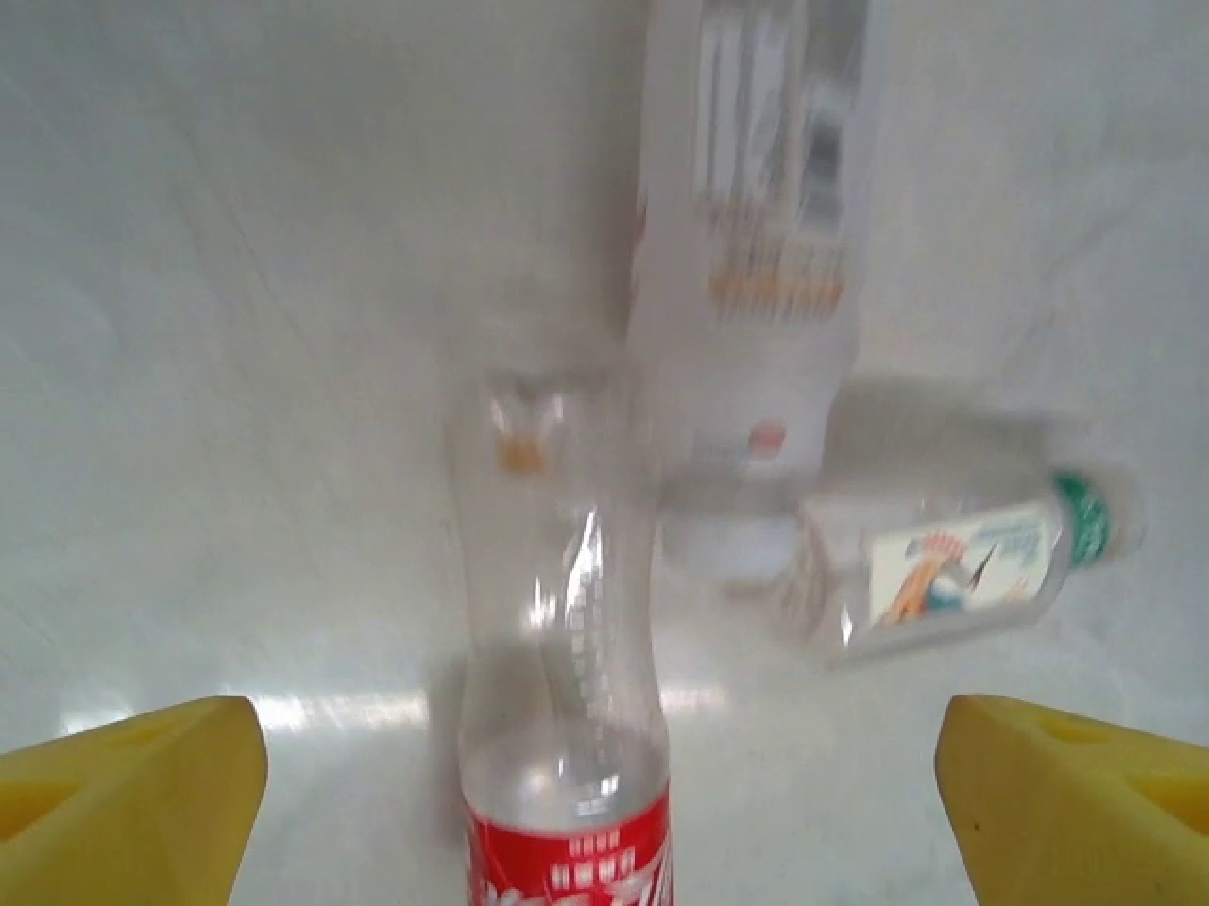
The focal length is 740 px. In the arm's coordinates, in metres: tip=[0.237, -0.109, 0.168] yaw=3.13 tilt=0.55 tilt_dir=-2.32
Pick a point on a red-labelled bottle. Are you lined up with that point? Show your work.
Red-labelled bottle: pixel (561, 623)
Going straight down, the gripper lands at: (416, 546)
Offset right in the image ≈ 0.035 m
Offset up in the image ≈ -0.021 m
Image right, in the arm's axes = (cos(yaw), sin(yaw)) = (cos(3.13), sin(3.13)) = (-1.000, 0.012)
Image up, in the arm's axes = (-sin(yaw), cos(yaw)) = (-0.012, -1.000)
Move = offset right * image right + offset up * image up = 0.035 * (-1.000, 0.012) + (-0.021) * (-0.012, -1.000) = (-0.035, 0.021) m
Target = tip + move = (0.237, -0.109) + (-0.035, 0.021) = (0.202, -0.088) m
Distance to move = sqrt((-0.035)^2 + 0.021^2) = 0.041 m
Lined up (within 0.02 m)? 0.041 >= 0.02, so no
